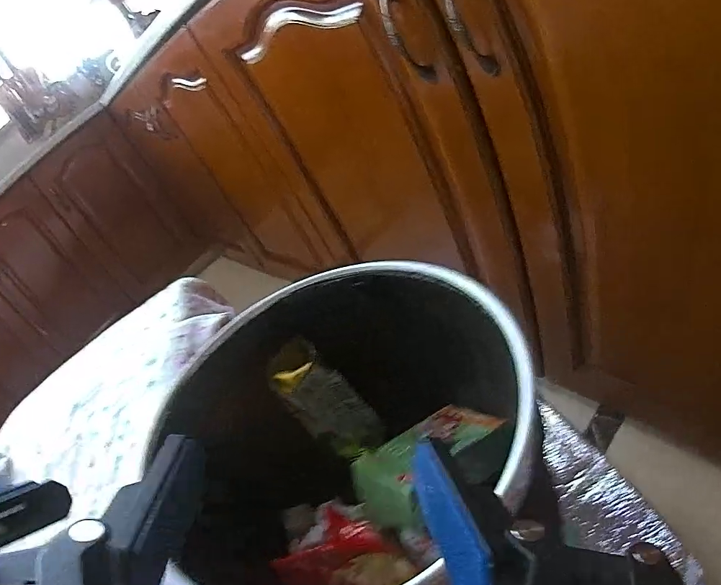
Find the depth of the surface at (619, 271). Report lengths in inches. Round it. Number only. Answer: 16
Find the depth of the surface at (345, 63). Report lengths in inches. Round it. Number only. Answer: 19
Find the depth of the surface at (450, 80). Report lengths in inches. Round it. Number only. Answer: 16
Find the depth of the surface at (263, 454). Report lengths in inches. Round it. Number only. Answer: 11
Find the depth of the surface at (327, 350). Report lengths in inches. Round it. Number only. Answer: 11
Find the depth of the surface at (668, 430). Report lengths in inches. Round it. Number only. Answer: 20
